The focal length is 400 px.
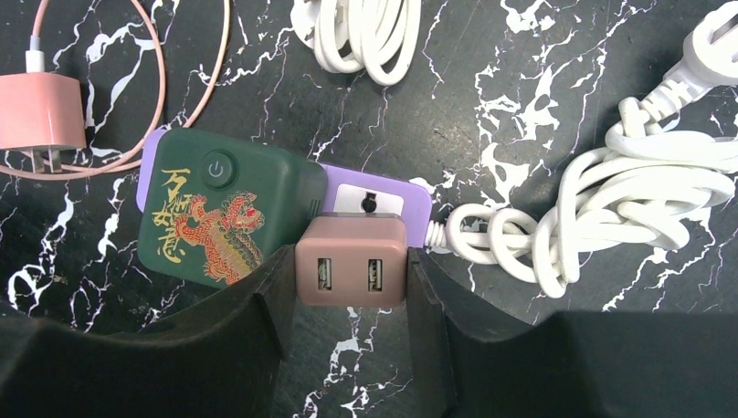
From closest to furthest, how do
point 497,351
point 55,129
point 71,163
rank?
point 497,351 → point 55,129 → point 71,163

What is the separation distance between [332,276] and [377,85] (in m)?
0.127

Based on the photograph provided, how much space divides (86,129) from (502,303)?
27.9cm

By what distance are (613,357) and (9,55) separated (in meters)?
0.358

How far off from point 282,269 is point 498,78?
16.1 cm

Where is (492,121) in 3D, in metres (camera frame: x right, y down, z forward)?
(0.068, -0.048, 0.215)

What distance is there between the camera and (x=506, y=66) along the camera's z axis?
21.2cm

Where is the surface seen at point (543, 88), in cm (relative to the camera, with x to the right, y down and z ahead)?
(9.4, -6.4, 21.0)

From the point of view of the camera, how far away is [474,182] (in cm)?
21.9

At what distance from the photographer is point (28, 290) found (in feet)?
0.882

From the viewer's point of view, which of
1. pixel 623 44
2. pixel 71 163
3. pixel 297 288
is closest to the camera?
pixel 297 288

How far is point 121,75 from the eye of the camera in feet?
0.809

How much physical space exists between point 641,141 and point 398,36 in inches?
4.98

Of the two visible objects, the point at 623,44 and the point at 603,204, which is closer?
the point at 603,204

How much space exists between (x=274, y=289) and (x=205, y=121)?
169 millimetres

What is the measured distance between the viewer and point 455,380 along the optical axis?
2.60 inches

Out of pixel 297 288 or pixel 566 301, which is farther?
pixel 566 301

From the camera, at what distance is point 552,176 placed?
21.3 cm

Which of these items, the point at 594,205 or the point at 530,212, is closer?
the point at 594,205

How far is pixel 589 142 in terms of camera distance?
0.685ft

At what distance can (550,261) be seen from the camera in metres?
0.177

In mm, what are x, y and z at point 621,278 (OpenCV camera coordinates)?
(137, 38, 211)

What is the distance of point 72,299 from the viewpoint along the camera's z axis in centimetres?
26.4
